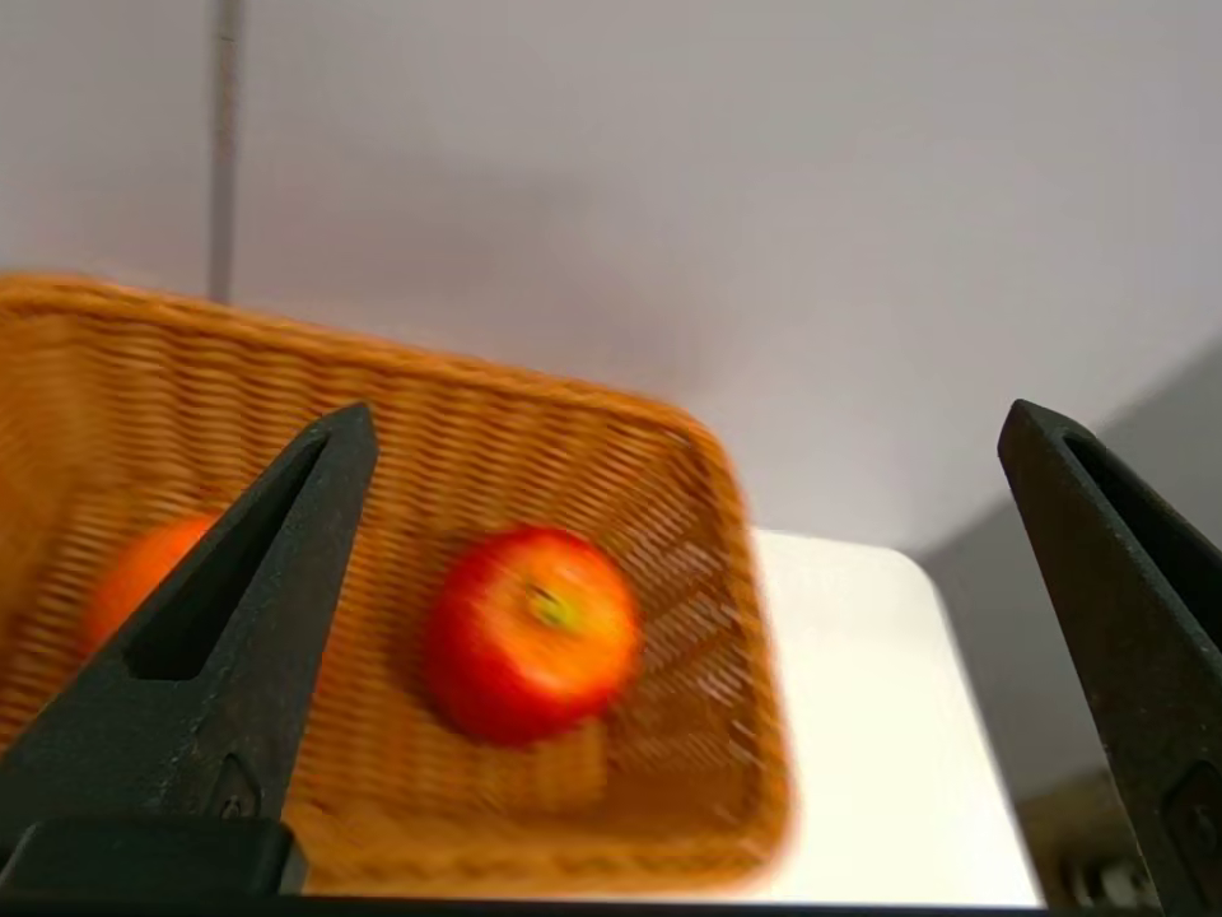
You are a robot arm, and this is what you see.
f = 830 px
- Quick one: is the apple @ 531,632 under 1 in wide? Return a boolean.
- False
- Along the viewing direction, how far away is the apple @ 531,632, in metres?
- 0.281 m.
